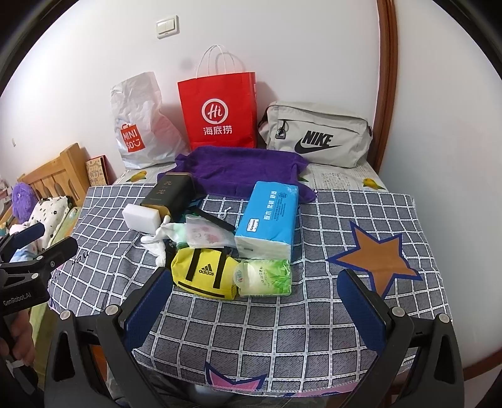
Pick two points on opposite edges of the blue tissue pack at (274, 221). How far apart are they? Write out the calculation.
Actual span: about 8.7 cm
Opposite edges: (241, 217), (294, 224)
Span in pixels = sqrt((294 - 241)^2 + (224 - 217)^2) = 53 px
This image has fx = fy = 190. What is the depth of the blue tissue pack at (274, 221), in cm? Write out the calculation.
Distance from the camera = focal length * actual span / span in pixels = 190 * 8.7 / 53 = 31.2 cm
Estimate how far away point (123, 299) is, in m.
0.25
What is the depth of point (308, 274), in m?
0.28
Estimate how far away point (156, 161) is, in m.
0.58
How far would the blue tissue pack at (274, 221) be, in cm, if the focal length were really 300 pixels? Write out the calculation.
Distance from the camera = focal length * actual span / span in pixels = 300 * 8.7 / 53 = 49.2 cm
